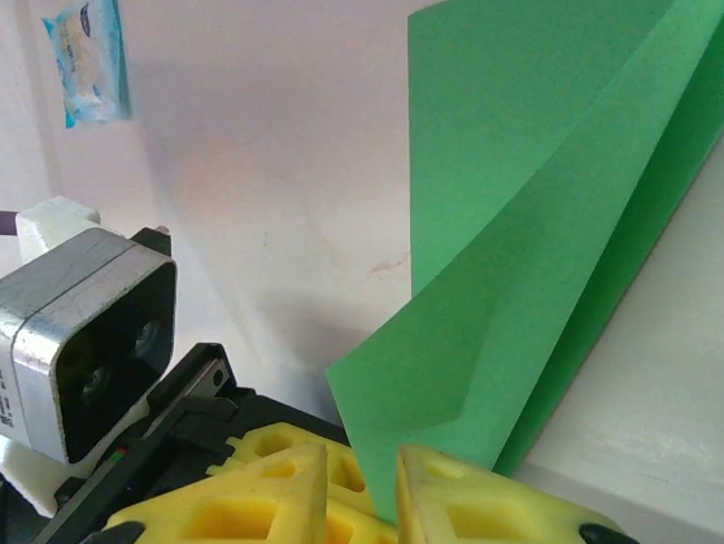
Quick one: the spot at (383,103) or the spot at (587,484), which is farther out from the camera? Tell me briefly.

the spot at (383,103)

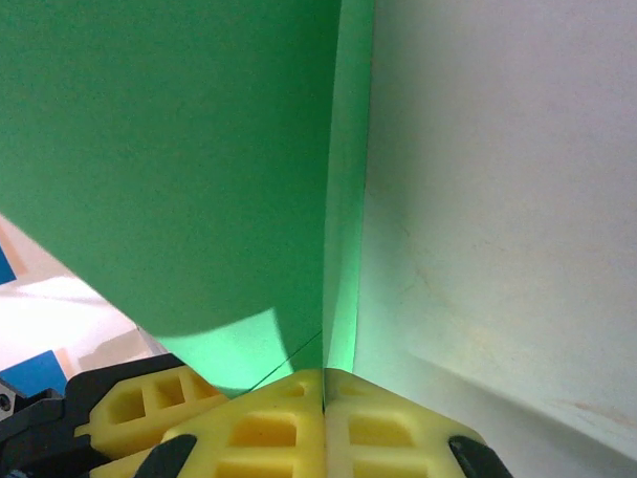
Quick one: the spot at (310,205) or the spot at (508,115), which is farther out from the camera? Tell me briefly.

the spot at (310,205)

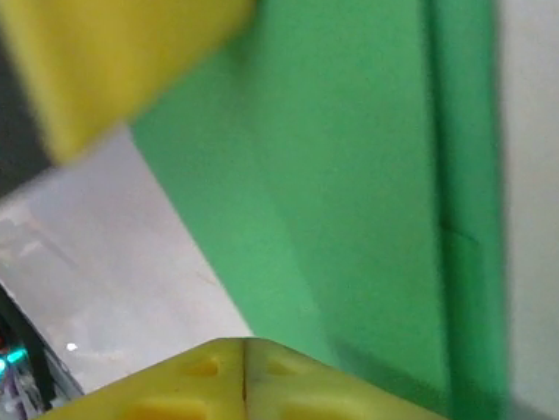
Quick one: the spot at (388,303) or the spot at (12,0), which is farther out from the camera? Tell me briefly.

the spot at (388,303)

